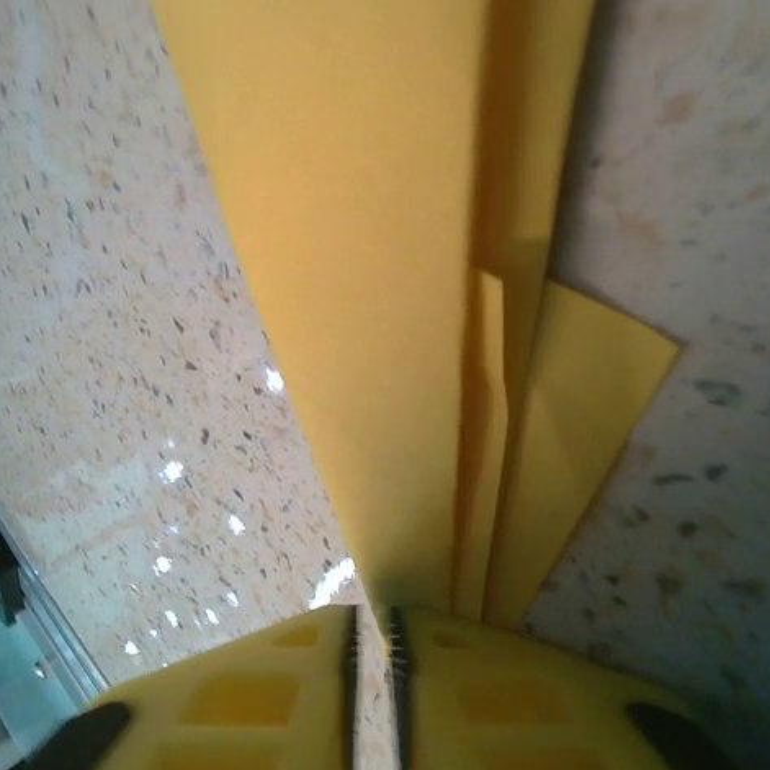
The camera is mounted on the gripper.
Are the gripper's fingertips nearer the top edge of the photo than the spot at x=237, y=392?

No.

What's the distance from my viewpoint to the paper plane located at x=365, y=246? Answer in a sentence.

The estimated depth of the paper plane located at x=365, y=246 from the camera is 7.1 cm.

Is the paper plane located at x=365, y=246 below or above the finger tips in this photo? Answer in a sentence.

In the photo, the paper plane located at x=365, y=246 is above the finger tips.

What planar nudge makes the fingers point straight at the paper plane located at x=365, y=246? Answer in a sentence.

The in-plane displacement between the gripper axis and the paper plane located at x=365, y=246 amounts to 0.2 cm left and 5.6 cm up.

